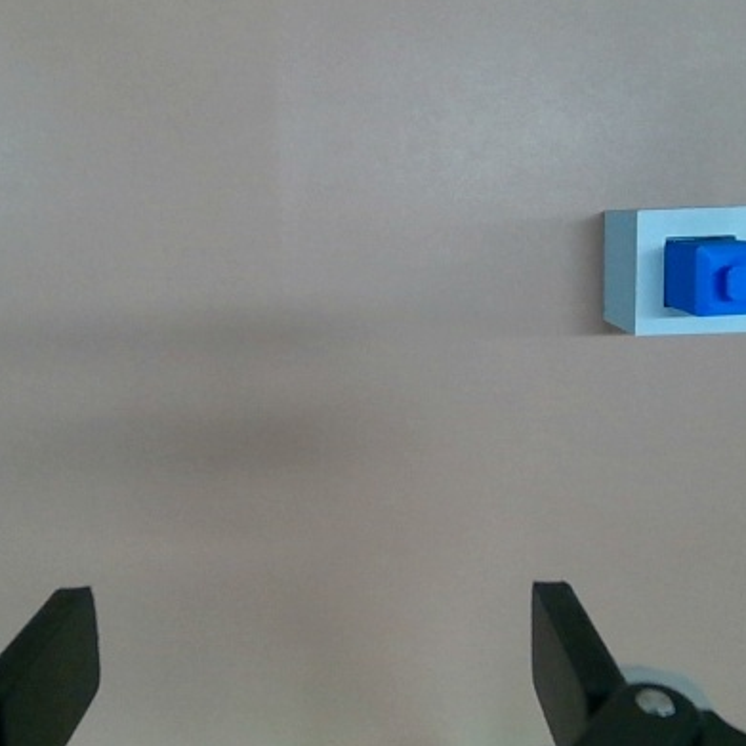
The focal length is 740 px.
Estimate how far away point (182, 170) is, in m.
0.599
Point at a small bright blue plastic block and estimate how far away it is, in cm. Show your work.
Location: (716, 277)
Endpoints: (716, 237), (716, 315)
Size in pixels = 315 − 237 = 78 px
True size ≈ 5.1 cm
Distance = focal length × true size / size in pixels = 740 × 5.1 / 78 = 48.4 cm
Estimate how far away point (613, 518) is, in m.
0.633
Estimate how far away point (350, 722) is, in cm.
66.9
